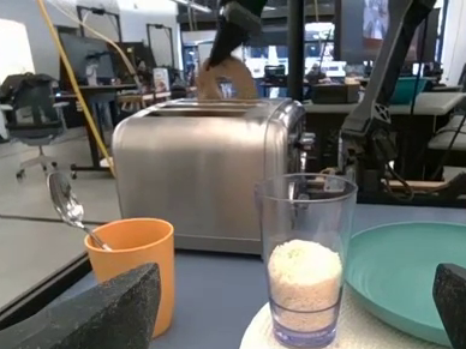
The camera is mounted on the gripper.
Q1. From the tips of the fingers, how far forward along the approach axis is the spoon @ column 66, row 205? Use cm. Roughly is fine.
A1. About 24 centimetres, forward only.

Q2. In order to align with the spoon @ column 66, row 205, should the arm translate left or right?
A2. Left, I think.

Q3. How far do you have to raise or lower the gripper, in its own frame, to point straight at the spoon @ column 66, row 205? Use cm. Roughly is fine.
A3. It's 5 centimetres down.

